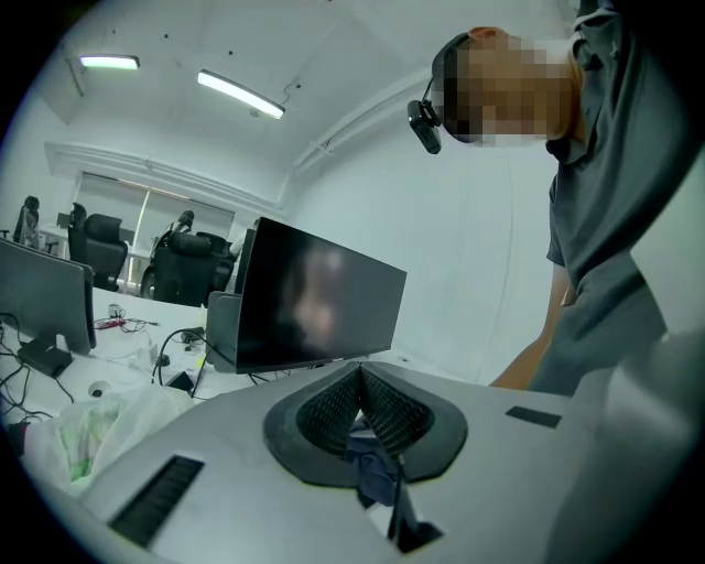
Q1. depth of pixel (300, 268)
Use cm. Round it. Leave out the unit.
A1. 40

Q2. What distance separates pixel (348, 148) from pixel (391, 354) (cm)? Round it. Leave out the unit.
A2. 282

Q3. Depth comparison between pixel (472, 308) and pixel (348, 148): which is farther?
A3. pixel (348, 148)

Q4. i need the depth for pixel (391, 354)
Use cm. Round it. Leave out the unit.
A4. 93

